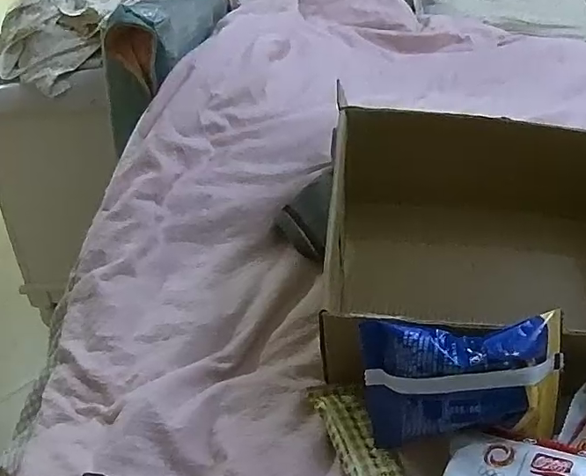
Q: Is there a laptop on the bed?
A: No, there is no laptop to be seen on the bed.
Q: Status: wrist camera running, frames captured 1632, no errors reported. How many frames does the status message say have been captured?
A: The status message says 1632 frames have been captured.
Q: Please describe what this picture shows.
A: An open cardboard box sits on a bed with a rumpled pink cover, with a few shiny packets in front of it and some cloth items in the background.
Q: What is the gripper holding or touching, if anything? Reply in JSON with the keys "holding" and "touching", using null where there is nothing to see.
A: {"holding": null, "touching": null}
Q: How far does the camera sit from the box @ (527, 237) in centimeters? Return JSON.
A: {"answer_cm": 42.9}
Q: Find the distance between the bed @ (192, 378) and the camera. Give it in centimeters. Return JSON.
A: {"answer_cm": 34.2}
